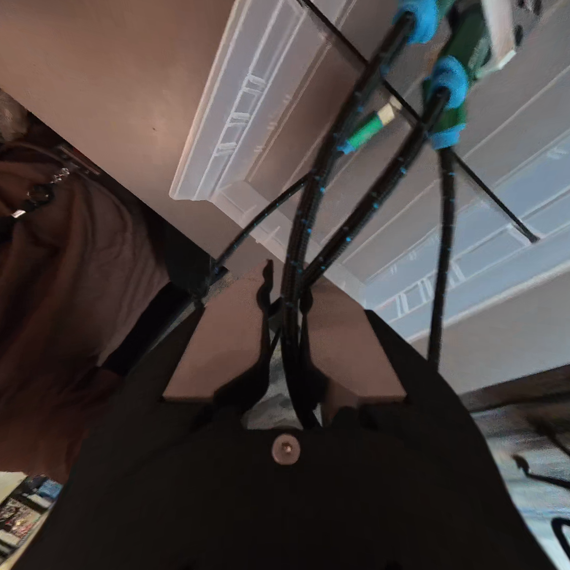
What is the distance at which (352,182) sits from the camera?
0.228 meters

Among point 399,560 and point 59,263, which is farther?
point 59,263

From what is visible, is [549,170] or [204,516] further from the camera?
[549,170]

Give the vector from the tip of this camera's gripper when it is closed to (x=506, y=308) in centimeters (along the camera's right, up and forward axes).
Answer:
(23.0, -3.9, 9.5)

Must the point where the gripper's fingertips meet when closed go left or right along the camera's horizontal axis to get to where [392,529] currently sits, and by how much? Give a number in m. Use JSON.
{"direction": "right", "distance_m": 0.018}

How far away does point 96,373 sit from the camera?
1.248ft

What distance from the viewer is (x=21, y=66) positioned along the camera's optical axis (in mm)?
269

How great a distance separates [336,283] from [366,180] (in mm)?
105

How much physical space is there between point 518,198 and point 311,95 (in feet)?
0.587

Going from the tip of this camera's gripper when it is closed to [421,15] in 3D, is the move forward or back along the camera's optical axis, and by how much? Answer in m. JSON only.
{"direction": "back", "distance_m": 0.074}

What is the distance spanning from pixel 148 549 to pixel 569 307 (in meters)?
0.351

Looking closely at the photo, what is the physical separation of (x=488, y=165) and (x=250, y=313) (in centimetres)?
22.8

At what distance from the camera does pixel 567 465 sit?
4.427 feet

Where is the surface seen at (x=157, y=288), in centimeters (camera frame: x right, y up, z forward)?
(-28.6, -0.7, 53.5)

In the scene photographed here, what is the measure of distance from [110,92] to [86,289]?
11.05 inches

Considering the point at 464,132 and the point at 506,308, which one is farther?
the point at 506,308

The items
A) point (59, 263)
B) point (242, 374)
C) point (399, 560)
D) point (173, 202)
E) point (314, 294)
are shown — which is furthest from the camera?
point (59, 263)

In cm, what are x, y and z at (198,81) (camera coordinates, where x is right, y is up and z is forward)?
(-8.1, 19.2, 22.5)

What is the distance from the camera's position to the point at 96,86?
256 millimetres

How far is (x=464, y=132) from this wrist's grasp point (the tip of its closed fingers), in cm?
17.6

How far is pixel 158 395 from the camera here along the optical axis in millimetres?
64

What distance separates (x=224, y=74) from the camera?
0.135 metres

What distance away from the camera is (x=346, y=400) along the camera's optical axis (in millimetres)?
65

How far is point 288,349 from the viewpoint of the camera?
8.6 centimetres

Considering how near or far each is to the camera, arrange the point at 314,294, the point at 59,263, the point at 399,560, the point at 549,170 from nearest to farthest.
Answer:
the point at 399,560
the point at 314,294
the point at 549,170
the point at 59,263

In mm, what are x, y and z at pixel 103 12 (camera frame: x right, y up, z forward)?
(-165, 248, 217)

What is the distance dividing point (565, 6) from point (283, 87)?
0.175m
